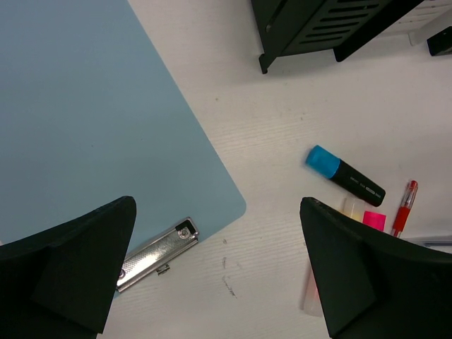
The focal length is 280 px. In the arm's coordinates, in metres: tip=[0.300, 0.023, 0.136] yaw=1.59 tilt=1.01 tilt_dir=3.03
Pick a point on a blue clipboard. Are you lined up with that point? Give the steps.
Blue clipboard: at (92, 119)
Where the gripper would land if lowered straight down: (195, 204)
Gap right in the picture ~ -0.104 m
Gap up in the picture ~ 0.084 m
Picture right, in the arm's axes = (cos(yaw), sin(yaw)) = (cos(1.59), sin(1.59)) = (-0.019, 1.000)
Picture up, in the arm's axes = (-sin(yaw), cos(yaw)) = (-1.000, -0.019)
Move = gap right * picture right + gap up * picture up = -0.104 * (-0.019, 1.000) + 0.084 * (-1.000, -0.019) = (-0.082, -0.106) m
Goal = tip + move = (0.300, 0.023) + (-0.082, -0.106) = (0.218, -0.083) m
Distance to move = sqrt((-0.082)**2 + (-0.106)**2) = 0.134 m
Lined up (within 0.02 m)? 0.134 >= 0.02, so no
